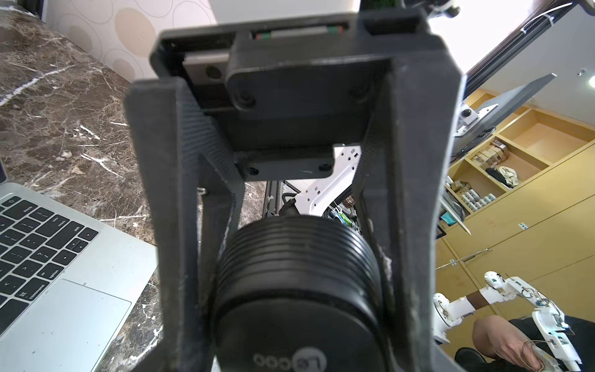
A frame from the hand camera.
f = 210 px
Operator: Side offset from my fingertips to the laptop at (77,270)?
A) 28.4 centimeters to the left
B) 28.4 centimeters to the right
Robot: A
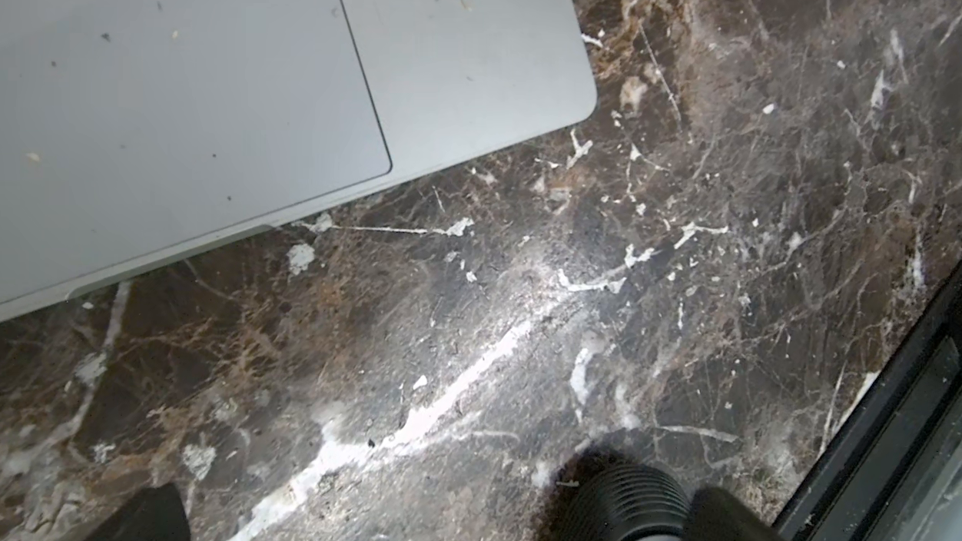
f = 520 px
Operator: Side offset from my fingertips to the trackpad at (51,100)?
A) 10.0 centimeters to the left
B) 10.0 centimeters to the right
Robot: A
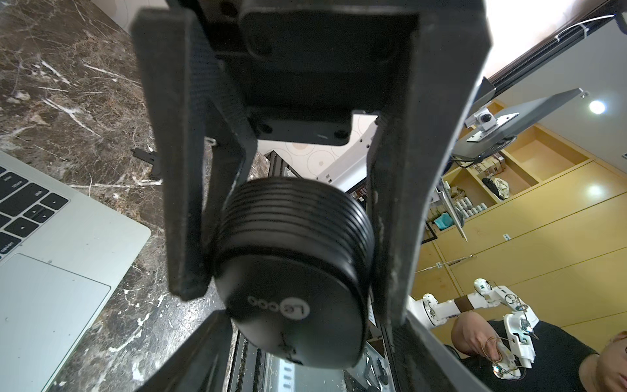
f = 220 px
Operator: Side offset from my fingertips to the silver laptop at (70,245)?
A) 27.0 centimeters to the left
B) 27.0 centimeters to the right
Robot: A
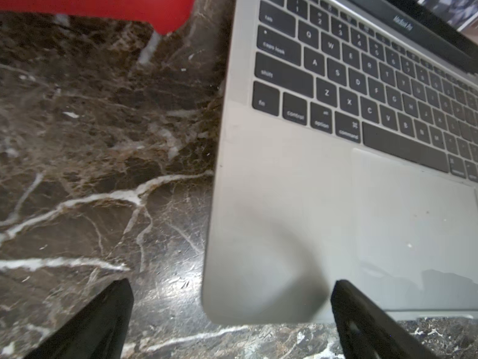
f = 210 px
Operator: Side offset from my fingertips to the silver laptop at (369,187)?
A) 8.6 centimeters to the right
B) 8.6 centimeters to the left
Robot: A
